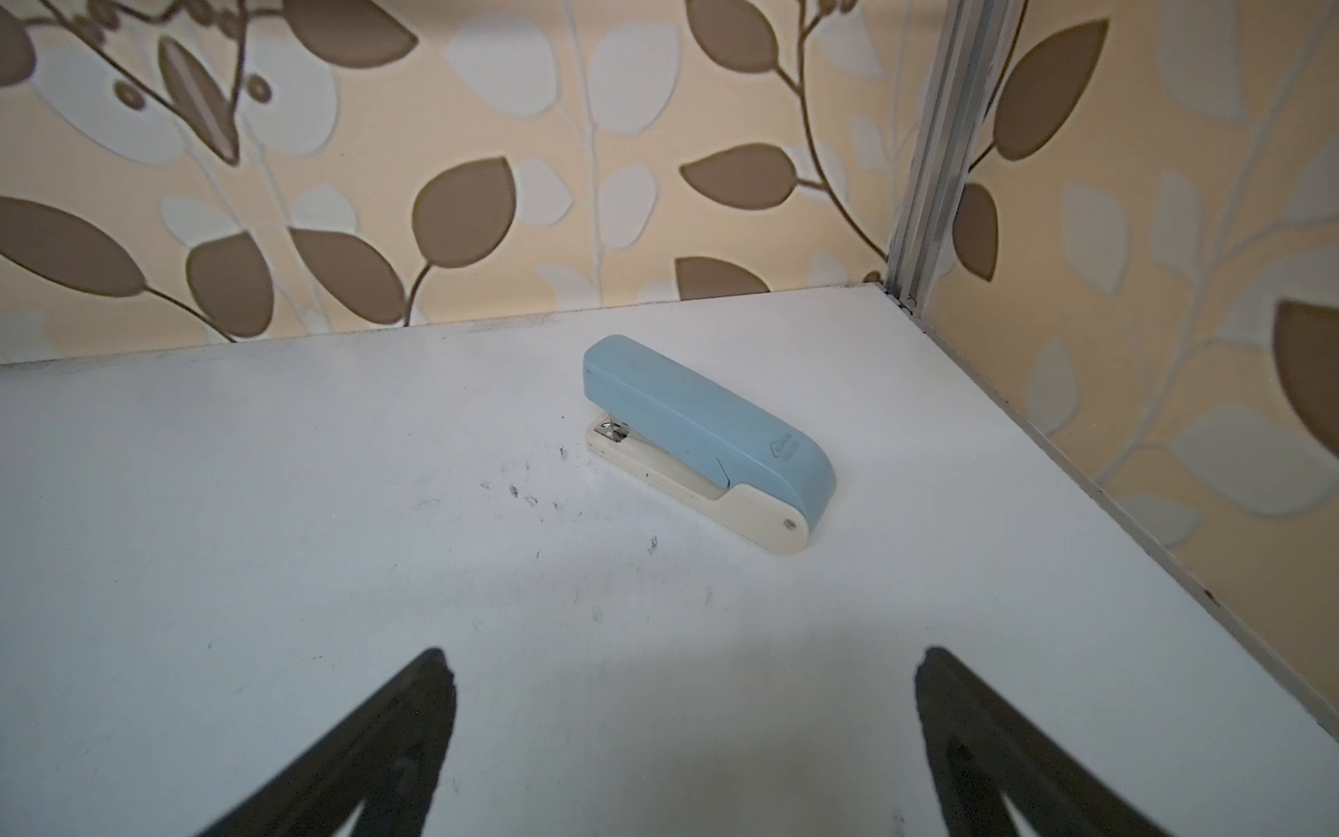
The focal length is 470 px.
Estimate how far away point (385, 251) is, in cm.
43.0
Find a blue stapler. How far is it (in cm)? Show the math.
Position in the image: (690, 437)
Endpoints: (583, 379), (823, 511)
Span in pixels = sqrt((823 - 583)^2 + (511 - 379)^2) = 274 px
Actual span ≈ 14.2 cm
Depth = focal length * actual span / span in pixels = 470 * 14.2 / 274 = 24.4 cm
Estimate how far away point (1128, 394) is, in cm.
30.6
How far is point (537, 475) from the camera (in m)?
0.29
